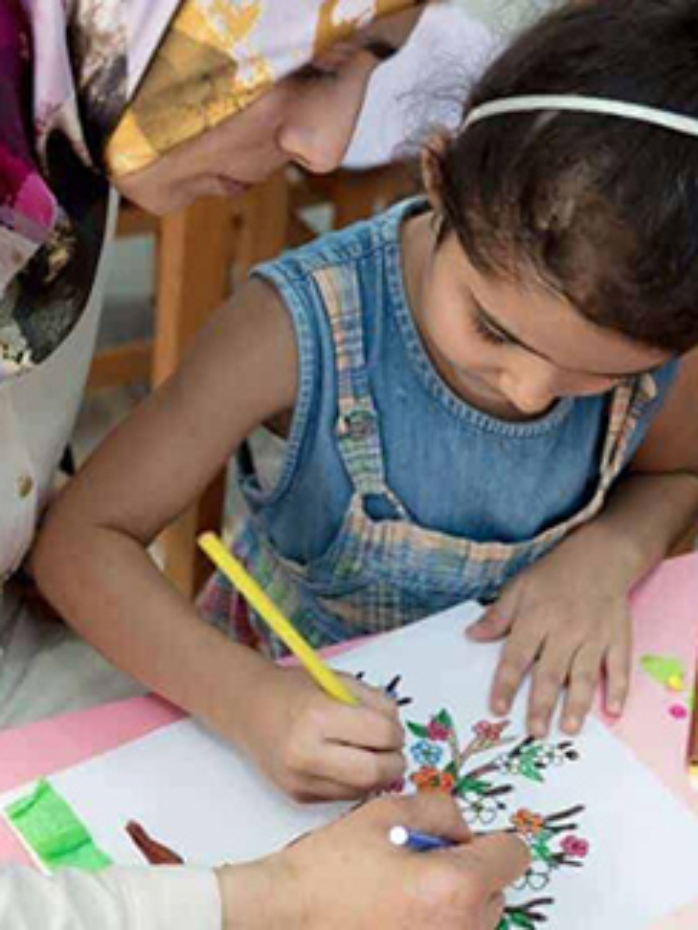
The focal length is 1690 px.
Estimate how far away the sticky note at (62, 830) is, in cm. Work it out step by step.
Endpoints: (27, 785), (94, 870)
Actual size ≈ 5.8 cm
Size in pixels = √((94 - 27)² + (870 - 785)²) = 108 px
Depth = focal length · actual size / size in pixels = 1690 · 5.8 / 108 = 90.8 cm
